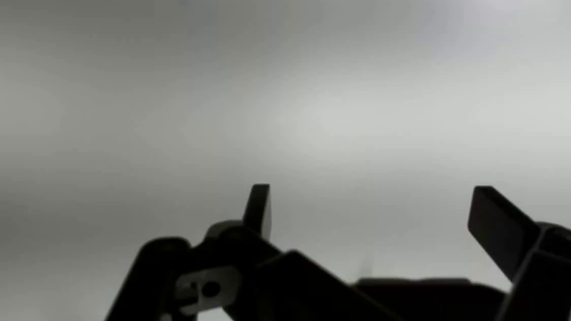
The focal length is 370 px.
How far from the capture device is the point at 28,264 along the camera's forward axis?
22.13 inches

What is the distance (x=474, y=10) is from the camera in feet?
1.363

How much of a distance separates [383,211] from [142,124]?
34.8 cm

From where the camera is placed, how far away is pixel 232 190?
0.513 m

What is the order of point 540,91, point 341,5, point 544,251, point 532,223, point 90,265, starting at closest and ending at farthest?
point 544,251 → point 532,223 → point 341,5 → point 540,91 → point 90,265

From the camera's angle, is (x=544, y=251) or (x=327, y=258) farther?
(x=327, y=258)

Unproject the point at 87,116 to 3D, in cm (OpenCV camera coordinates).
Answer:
(-23.7, -5.3, 45.9)

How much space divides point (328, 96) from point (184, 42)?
7.00 inches

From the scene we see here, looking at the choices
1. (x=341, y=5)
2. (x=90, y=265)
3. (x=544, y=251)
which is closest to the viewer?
(x=544, y=251)

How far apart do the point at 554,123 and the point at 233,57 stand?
0.430 metres

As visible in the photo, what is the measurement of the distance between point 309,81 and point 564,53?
1.036ft

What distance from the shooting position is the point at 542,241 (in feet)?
0.362

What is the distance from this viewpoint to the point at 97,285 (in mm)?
584

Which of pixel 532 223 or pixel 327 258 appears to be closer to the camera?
pixel 532 223

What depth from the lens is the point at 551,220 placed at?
561 millimetres

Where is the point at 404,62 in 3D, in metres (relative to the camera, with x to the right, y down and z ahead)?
(0.143, -0.117, 0.440)

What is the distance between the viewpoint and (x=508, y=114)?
0.476m

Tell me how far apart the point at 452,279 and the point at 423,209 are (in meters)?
0.156

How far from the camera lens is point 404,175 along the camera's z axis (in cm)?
51.3

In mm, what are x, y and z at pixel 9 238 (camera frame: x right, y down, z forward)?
(-382, 108, 539)

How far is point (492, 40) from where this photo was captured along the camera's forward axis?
1.418 feet

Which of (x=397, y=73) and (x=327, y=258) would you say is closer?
(x=397, y=73)

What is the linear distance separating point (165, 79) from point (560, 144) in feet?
1.737
